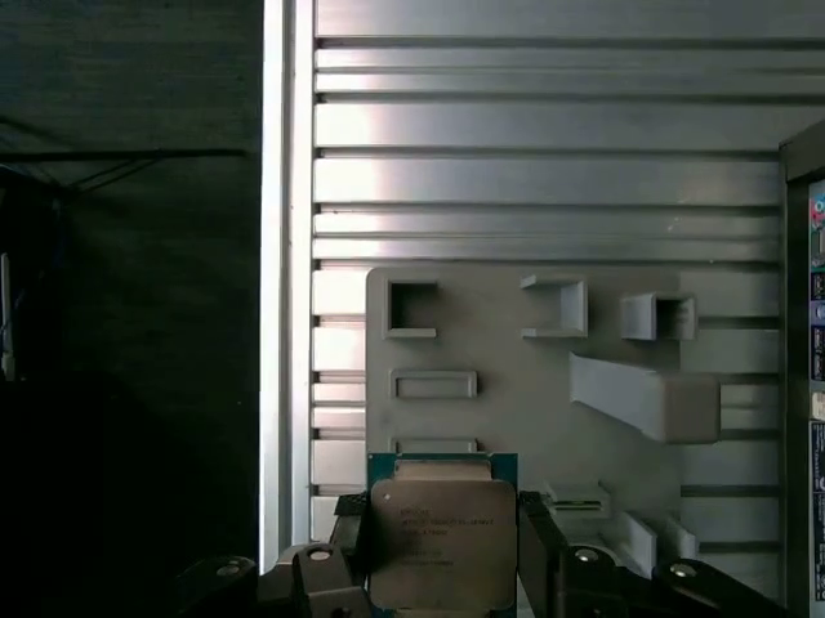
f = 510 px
Set the gripper width for the small frame-shaped holder at (654,316): how wide is it, in centimetres? No need to be exact. Roughly 5 centimeters.
From the camera, how far is the small frame-shaped holder at (654,316), in centimetres? No need to be exact. The depth is 31 centimeters.
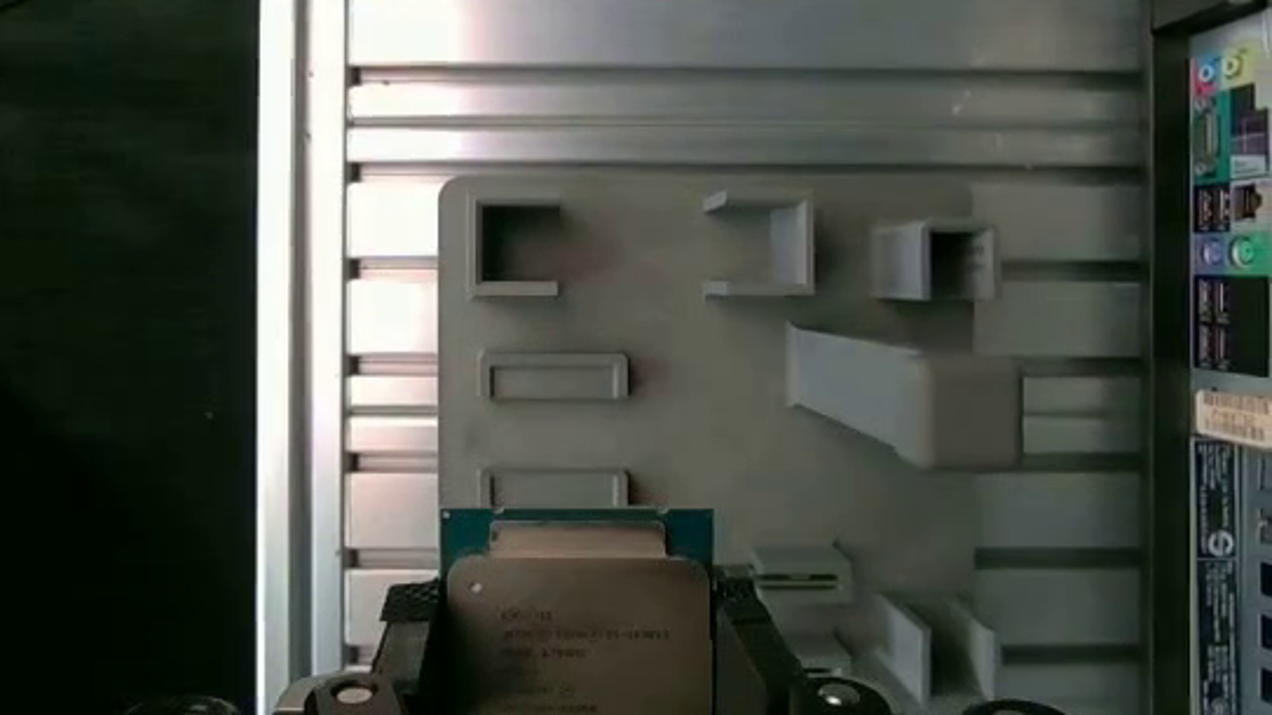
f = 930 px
From the camera, how far is the small frame-shaped holder at (926,259), in centimetres? No need to be exact. The depth is 34 centimeters.
